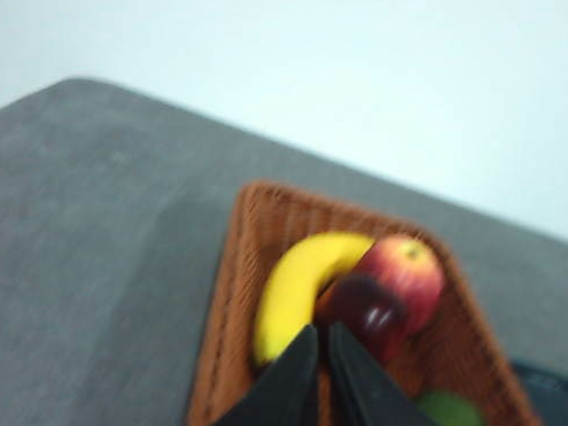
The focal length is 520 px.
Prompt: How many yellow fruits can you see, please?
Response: Just one.

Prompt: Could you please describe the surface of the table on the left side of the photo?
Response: It looks dark grey with a faint, slightly mottled texture.

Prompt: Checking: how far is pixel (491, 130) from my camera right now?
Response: 74.0 centimetres

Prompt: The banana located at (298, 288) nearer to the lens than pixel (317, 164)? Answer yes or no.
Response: yes

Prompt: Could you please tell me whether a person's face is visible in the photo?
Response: No, there is no face visible in the photo.

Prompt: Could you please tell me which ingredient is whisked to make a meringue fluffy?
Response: Egg whites.

